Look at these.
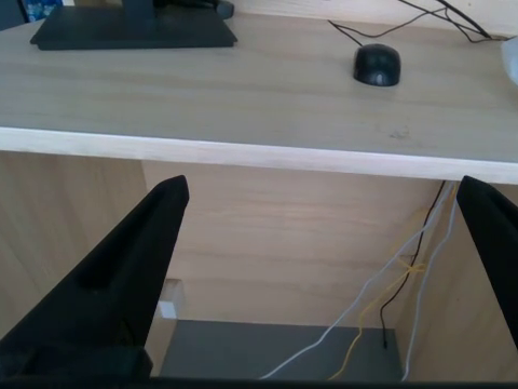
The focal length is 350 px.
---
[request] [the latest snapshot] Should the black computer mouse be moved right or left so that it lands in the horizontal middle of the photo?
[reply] left
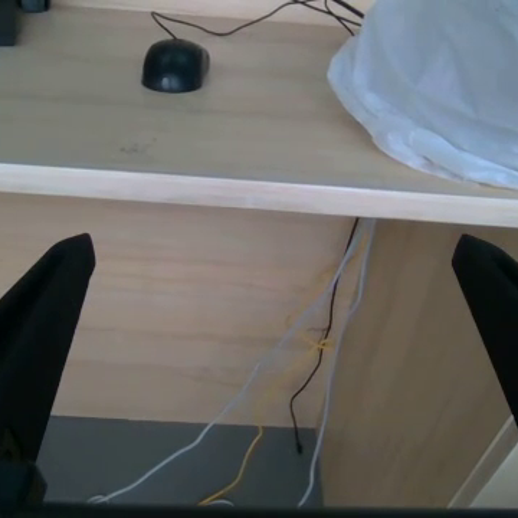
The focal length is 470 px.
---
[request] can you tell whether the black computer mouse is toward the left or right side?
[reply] left
